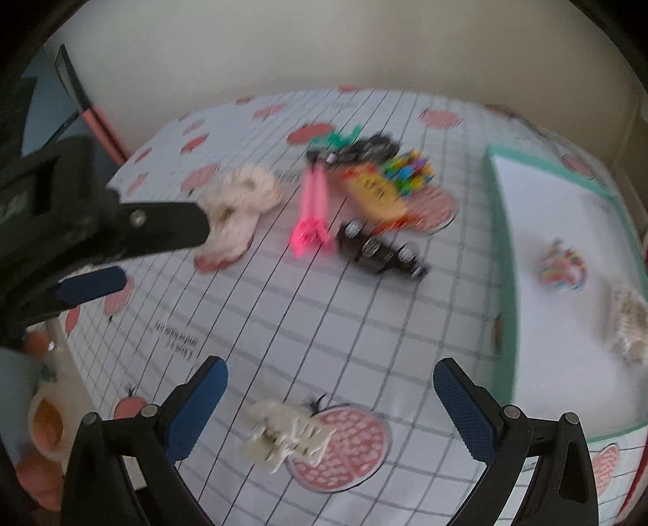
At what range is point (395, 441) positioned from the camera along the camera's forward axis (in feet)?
0.435

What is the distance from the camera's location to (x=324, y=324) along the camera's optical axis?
17.9 cm

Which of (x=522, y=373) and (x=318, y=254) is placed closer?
(x=522, y=373)

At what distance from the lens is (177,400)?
0.068 m

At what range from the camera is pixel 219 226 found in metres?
0.207

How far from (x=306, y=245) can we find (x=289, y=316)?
6.3cm

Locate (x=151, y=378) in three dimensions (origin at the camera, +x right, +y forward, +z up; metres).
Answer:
(-0.169, 0.183, -0.088)

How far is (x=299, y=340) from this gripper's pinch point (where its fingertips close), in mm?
53

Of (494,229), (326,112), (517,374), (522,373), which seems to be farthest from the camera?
(326,112)

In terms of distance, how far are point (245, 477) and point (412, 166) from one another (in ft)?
0.932

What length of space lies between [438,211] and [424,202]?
0.65 inches

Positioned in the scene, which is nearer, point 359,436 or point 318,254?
point 359,436

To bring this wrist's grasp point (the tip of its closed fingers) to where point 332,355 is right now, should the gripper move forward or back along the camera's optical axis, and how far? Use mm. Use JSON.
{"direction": "forward", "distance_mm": 38}

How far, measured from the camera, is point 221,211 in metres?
0.224

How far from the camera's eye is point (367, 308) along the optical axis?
0.586ft

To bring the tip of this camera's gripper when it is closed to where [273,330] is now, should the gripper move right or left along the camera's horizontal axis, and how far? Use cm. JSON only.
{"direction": "left", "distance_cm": 4.3}

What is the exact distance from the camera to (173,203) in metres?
0.071

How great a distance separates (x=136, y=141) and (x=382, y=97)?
1.316 m

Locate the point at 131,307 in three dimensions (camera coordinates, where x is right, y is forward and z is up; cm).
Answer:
(-23.5, 23.0, -2.5)

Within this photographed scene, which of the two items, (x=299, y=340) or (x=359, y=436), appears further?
(x=299, y=340)

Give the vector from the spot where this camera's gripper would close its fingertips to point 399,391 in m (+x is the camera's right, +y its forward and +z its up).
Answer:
(0.045, 0.018, -0.032)

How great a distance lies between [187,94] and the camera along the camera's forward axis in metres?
0.572

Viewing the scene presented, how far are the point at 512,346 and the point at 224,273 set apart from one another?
239mm

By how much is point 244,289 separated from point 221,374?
0.390ft

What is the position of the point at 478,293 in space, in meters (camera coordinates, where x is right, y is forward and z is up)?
(0.114, 0.166, -0.006)

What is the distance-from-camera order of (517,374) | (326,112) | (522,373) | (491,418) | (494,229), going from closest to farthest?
(491,418)
(517,374)
(522,373)
(494,229)
(326,112)

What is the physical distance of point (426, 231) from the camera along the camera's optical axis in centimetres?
20.0
